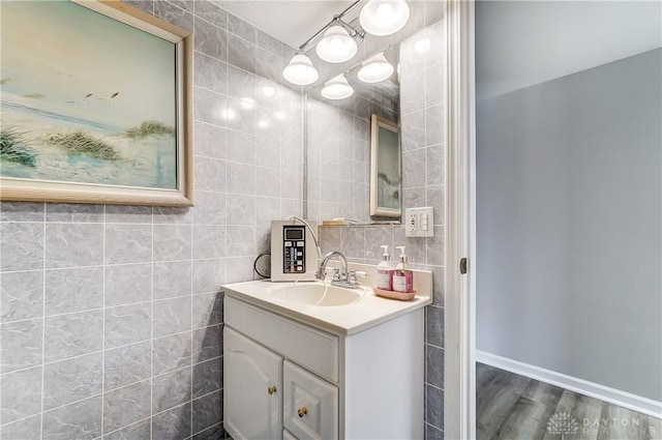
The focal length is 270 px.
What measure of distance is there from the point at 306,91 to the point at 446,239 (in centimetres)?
123

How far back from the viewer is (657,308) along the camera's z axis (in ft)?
5.23

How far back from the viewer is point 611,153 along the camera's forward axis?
68.2 inches

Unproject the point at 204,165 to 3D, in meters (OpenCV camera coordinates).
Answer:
(-0.59, -0.26, 1.28)

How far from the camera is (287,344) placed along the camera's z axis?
0.95m

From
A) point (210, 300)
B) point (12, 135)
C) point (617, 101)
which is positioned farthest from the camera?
point (617, 101)

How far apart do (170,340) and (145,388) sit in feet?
0.64

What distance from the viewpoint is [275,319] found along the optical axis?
39.5 inches

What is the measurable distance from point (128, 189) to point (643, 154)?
2.74m

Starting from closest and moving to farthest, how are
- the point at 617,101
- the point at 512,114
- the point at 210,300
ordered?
the point at 210,300
the point at 617,101
the point at 512,114

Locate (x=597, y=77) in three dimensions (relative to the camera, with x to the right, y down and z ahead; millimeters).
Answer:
(1736, -930, 1788)

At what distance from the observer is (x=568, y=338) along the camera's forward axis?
1.88m

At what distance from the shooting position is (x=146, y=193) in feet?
3.65

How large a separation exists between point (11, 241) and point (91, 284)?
25 cm

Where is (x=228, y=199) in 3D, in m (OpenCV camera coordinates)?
(-0.51, -0.10, 1.37)

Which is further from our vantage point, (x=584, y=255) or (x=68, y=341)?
(x=584, y=255)

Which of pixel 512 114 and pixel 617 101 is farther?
pixel 512 114

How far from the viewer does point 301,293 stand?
133cm

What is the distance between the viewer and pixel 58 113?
0.95 metres

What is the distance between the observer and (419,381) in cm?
107

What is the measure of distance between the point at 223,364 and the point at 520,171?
2339 millimetres

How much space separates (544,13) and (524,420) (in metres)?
2.16

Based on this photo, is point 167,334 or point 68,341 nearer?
point 68,341
